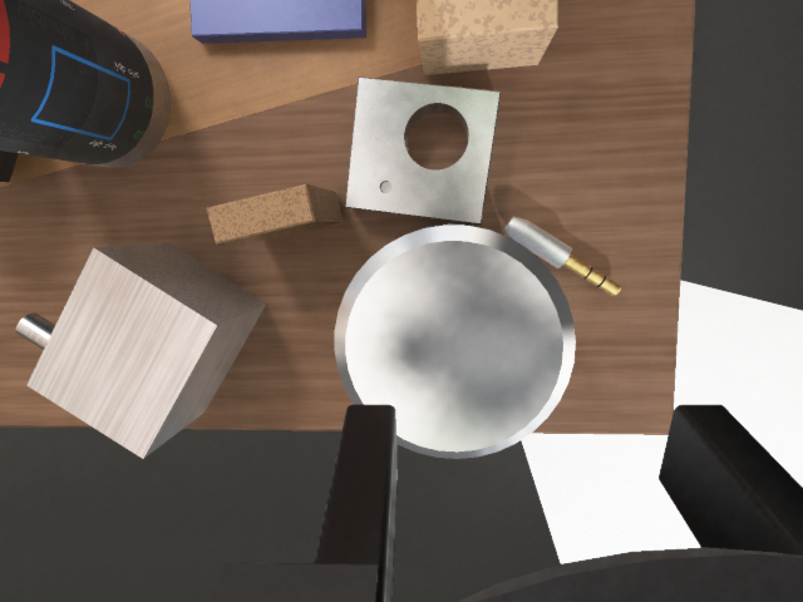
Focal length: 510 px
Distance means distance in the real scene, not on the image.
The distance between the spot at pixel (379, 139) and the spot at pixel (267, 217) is 6.4 centimeters.
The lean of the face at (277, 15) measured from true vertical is 90 degrees.
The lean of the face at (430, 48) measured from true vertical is 0 degrees.
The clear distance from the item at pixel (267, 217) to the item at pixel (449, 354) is 3.2 centimeters.
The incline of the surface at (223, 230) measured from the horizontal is 0 degrees.
